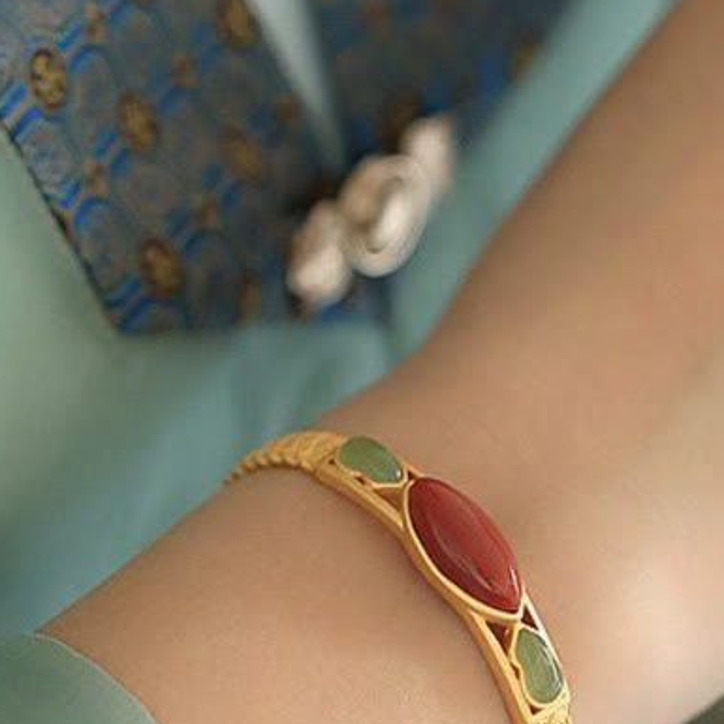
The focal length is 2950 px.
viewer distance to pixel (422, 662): 30.4 centimeters
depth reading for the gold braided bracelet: 30.3 centimeters
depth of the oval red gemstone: 30.4 centimeters
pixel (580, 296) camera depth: 33.7 centimeters
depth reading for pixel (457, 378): 33.0 centimeters
